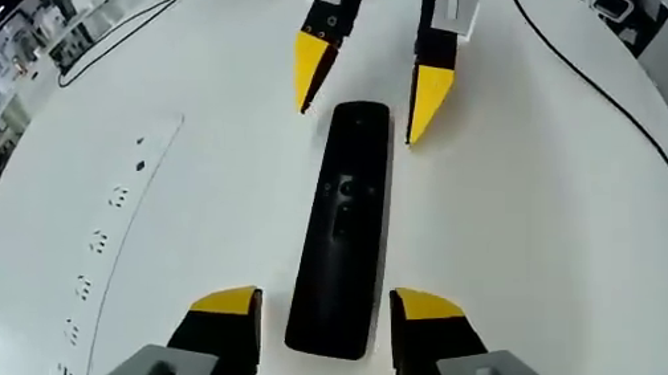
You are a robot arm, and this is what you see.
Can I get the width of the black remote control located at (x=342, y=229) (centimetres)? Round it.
4 cm

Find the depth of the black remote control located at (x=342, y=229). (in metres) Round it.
0.14 m

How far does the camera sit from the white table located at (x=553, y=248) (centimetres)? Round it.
12 cm

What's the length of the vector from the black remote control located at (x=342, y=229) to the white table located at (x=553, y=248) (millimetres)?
129 mm

